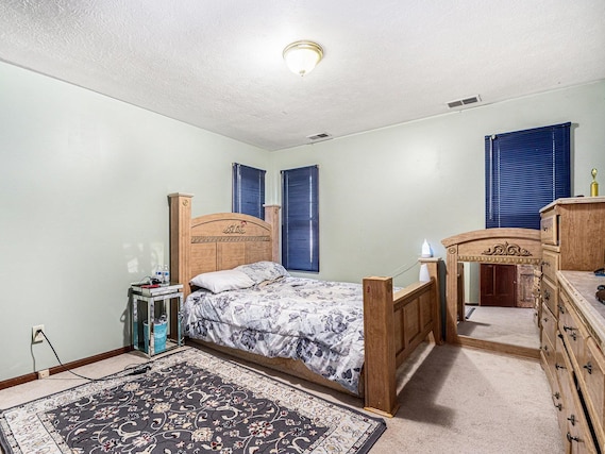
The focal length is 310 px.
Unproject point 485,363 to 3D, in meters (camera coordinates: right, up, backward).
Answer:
(1.62, -1.21, -2.81)

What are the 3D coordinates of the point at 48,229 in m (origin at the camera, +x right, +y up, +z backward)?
(-2.19, -0.02, -2.56)

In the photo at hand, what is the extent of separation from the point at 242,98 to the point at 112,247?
1.97 meters

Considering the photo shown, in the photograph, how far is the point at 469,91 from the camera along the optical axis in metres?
3.04

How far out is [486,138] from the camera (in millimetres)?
3370

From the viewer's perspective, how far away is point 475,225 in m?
3.43

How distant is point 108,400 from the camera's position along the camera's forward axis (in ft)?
6.99

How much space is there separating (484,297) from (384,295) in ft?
6.79

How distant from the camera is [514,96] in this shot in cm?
318

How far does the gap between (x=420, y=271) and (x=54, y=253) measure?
3509 millimetres

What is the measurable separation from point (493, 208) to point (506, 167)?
1.44ft

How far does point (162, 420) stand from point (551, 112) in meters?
4.20

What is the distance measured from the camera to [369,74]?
2657 mm

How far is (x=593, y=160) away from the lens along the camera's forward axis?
291cm

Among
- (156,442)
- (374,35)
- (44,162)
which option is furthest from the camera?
(44,162)

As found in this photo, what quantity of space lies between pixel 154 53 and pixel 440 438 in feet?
10.4

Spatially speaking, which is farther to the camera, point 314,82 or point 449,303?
point 449,303

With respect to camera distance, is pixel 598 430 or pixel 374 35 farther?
pixel 374 35

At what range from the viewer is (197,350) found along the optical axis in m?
3.11

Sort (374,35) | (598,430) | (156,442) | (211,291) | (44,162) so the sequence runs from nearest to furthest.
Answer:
(598,430)
(156,442)
(374,35)
(44,162)
(211,291)

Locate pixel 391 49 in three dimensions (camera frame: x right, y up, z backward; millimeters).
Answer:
(651, 1305, -2297)

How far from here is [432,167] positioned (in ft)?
12.1

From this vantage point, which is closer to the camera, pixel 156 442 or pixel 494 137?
pixel 156 442
